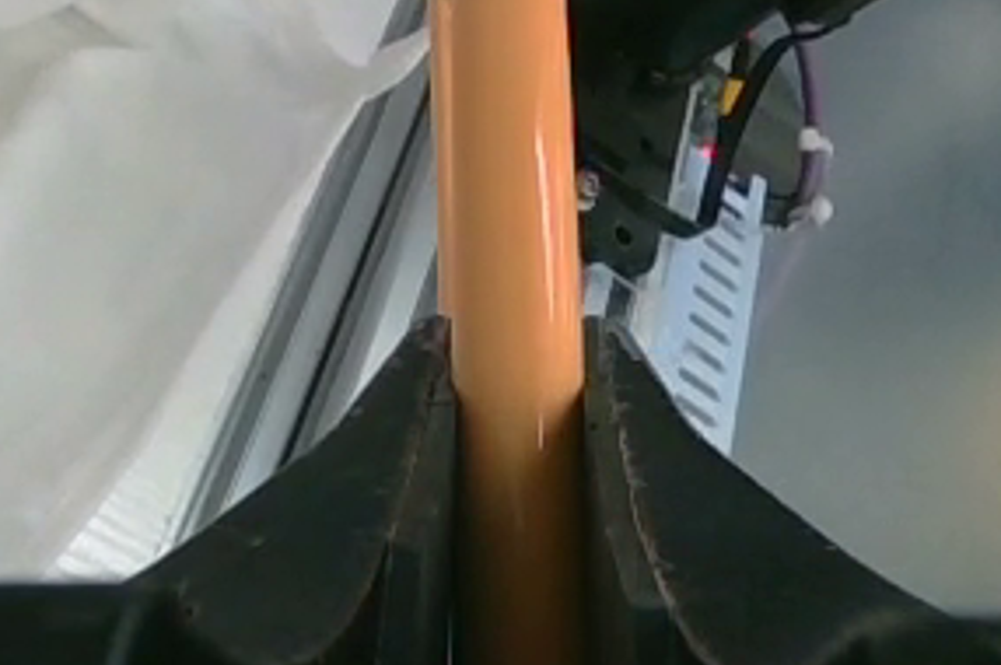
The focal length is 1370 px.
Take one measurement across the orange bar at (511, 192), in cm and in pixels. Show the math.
True size ≈ 1.2 cm
Edge pixels: (443, 196), (576, 190)
Apparent size = √((576 − 443)² + (196 − 190)²) = 133 px
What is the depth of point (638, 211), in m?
0.436
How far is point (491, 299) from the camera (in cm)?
11.9
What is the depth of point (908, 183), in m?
0.566
